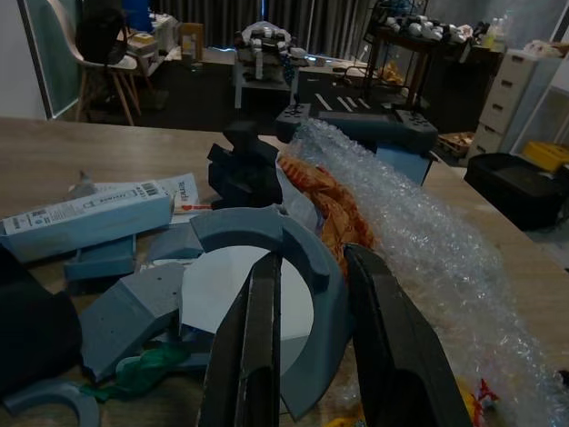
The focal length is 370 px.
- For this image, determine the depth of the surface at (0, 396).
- Roughly 19.8cm from the viewpoint.
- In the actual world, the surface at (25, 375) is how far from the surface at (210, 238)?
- 16.9cm
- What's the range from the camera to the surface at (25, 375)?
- 20.1cm or so.
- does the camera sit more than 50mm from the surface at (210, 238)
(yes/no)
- Yes.
